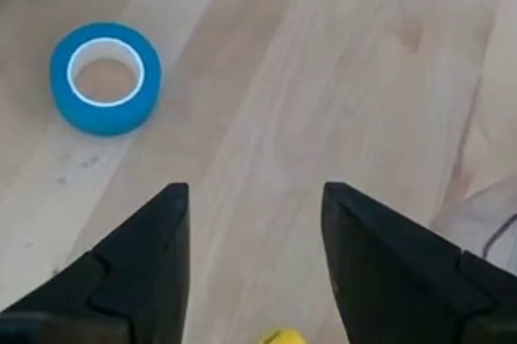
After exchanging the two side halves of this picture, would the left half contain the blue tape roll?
No
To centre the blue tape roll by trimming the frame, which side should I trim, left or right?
Right
